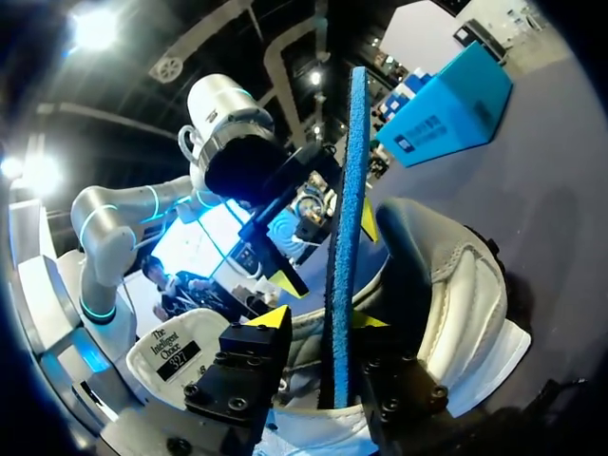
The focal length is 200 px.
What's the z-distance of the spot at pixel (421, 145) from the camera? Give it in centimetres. About 40.8 cm.
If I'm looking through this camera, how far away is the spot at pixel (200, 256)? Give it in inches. About 65.4 in.
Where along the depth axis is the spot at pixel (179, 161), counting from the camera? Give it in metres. About 4.569 m.
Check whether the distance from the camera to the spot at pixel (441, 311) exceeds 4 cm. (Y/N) Y.
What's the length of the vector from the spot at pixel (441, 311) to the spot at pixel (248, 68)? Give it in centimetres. About 609.3 cm.
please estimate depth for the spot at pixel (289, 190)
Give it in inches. About 7.5 in.
